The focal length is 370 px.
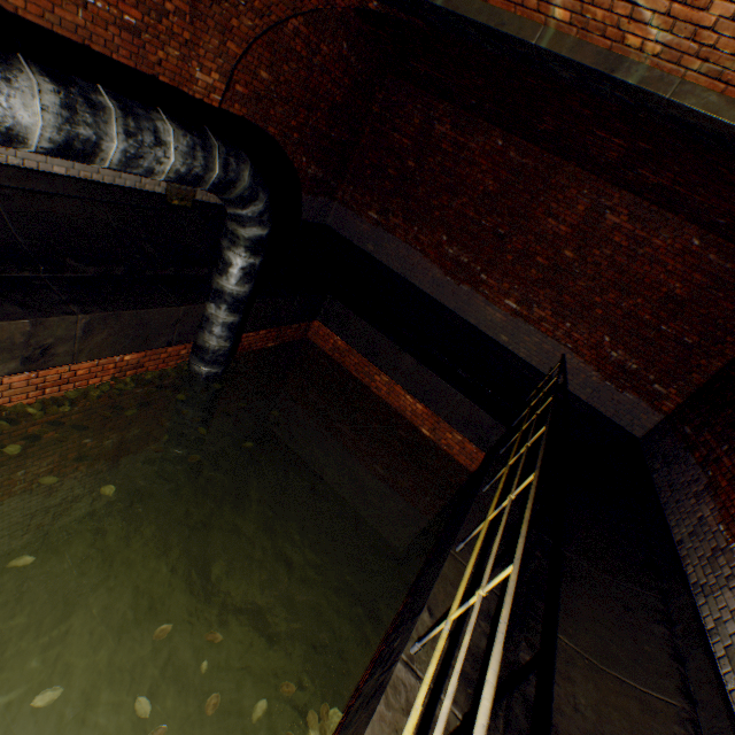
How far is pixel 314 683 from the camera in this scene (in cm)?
601

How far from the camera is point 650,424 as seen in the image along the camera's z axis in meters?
7.71

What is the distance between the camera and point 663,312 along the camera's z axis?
7207 mm

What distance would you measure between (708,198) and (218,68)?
7869 mm

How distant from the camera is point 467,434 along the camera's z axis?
7289 mm

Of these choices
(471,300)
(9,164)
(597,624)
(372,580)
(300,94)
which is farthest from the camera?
(471,300)

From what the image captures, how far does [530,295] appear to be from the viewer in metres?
8.30

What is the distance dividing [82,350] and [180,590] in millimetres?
5038

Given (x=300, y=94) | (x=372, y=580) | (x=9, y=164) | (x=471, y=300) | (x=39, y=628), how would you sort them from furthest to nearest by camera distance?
(x=471, y=300), (x=372, y=580), (x=300, y=94), (x=39, y=628), (x=9, y=164)

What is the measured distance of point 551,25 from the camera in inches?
128

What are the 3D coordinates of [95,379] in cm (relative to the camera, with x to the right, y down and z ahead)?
(-361, 16, 488)

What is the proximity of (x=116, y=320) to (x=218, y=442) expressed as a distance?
15.6 feet

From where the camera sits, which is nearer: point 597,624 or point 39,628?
point 597,624

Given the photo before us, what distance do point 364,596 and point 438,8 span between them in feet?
30.3

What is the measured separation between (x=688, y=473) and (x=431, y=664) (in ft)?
18.1

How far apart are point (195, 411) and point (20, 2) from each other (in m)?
5.33

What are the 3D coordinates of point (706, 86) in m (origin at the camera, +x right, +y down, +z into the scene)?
(2.67, -2.21, 2.89)

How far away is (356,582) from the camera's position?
8.04 meters

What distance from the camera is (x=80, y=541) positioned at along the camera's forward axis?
6.30m

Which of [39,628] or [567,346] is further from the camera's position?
[567,346]

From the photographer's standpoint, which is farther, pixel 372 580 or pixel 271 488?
pixel 271 488

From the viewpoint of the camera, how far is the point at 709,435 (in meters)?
5.76

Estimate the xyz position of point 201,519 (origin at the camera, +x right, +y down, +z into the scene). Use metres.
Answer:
(-3.54, 3.25, 7.84)
